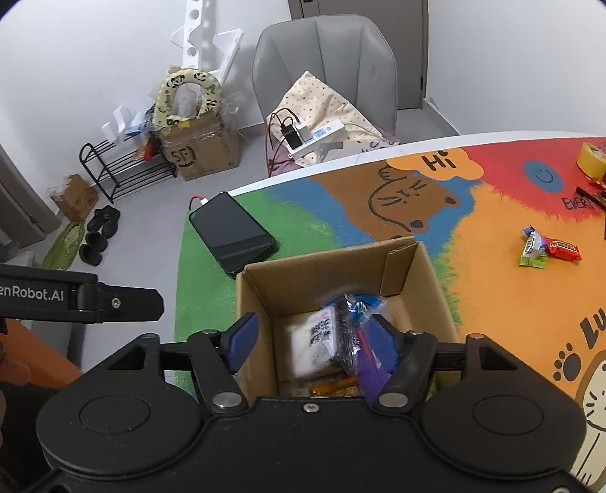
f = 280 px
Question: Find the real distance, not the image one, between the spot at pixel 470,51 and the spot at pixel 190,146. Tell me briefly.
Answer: Best guess: 1.701 m.

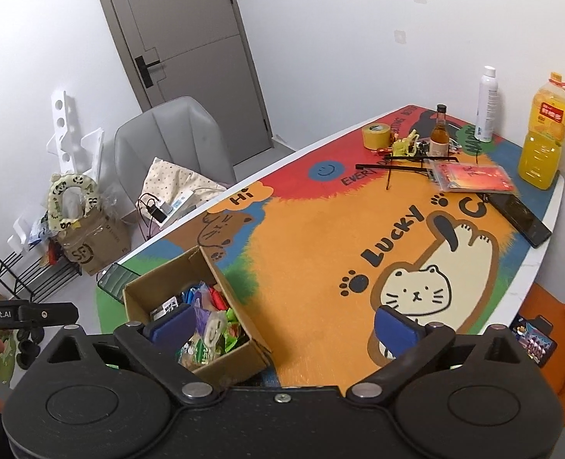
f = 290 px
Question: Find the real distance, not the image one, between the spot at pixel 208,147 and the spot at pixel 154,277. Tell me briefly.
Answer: Best guess: 0.820 m.

